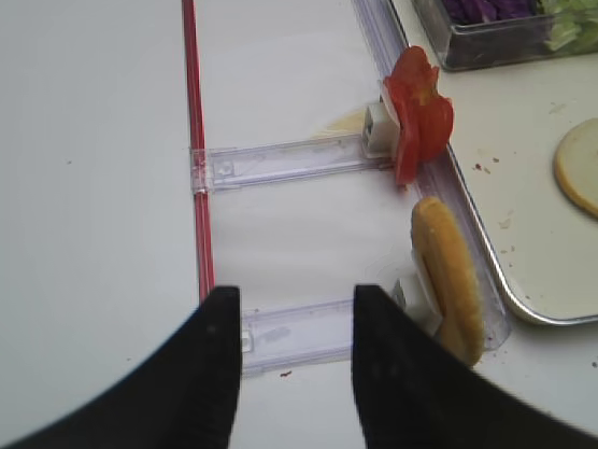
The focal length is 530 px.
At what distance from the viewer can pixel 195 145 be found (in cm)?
41.7

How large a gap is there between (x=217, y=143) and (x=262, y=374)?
18.5cm

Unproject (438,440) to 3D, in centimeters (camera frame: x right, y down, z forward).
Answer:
(1.6, 2.4, 6.1)

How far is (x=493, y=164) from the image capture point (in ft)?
1.315

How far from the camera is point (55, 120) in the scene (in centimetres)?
43.4

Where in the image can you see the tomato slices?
[418, 124]

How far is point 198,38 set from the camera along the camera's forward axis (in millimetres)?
482

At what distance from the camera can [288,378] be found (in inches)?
12.80

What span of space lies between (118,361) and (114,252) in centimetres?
7.7

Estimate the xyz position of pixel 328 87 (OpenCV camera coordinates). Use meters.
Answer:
(0.025, -0.117, 0.447)

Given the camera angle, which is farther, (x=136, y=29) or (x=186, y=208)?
(x=136, y=29)

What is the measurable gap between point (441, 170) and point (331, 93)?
11.6 cm

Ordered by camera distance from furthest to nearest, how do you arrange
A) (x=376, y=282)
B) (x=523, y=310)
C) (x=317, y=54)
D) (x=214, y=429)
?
(x=317, y=54)
(x=376, y=282)
(x=523, y=310)
(x=214, y=429)

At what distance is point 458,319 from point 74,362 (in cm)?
23.2

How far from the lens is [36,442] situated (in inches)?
2.43

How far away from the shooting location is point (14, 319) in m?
0.347

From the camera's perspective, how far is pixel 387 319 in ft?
0.324

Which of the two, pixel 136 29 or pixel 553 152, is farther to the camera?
pixel 136 29
